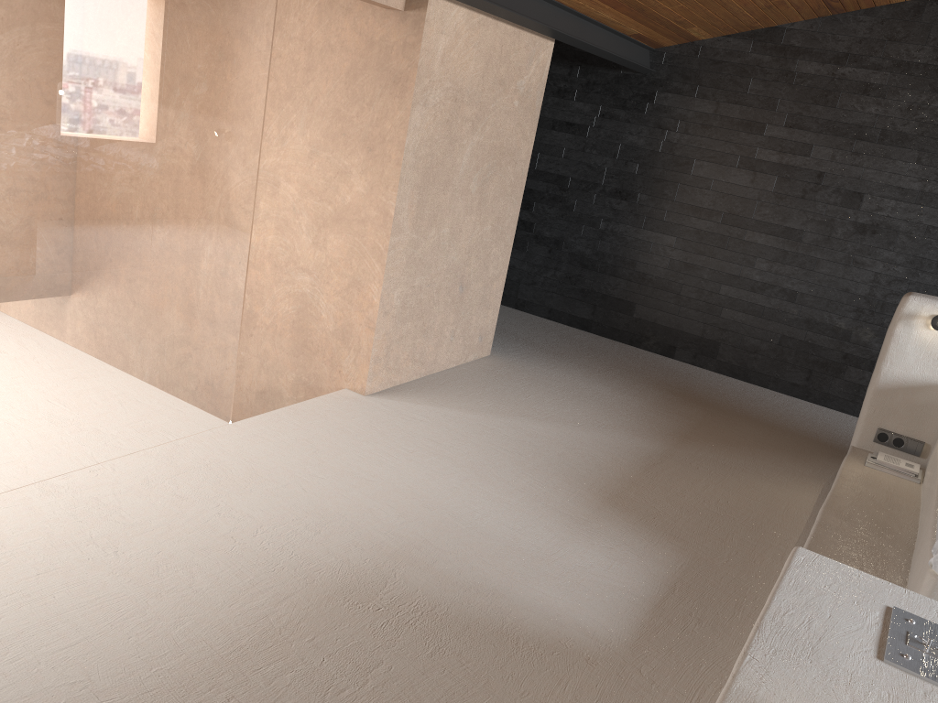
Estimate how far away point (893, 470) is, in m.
4.342
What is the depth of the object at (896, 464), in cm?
436.0
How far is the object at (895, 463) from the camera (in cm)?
434.6
